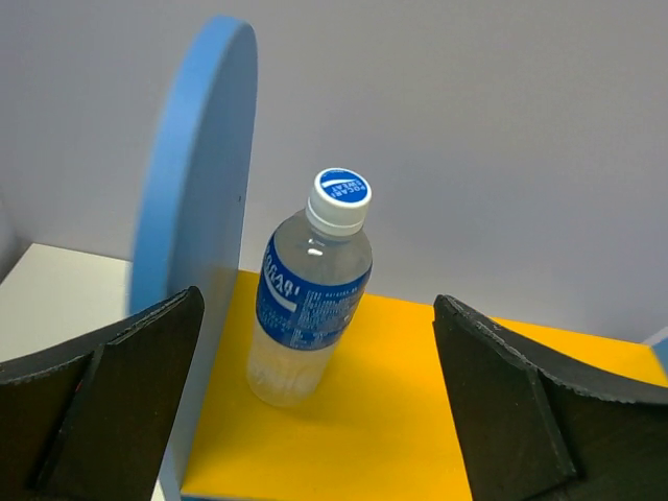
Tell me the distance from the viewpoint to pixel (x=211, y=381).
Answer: About 332 millimetres
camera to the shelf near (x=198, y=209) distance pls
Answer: About 159 millimetres
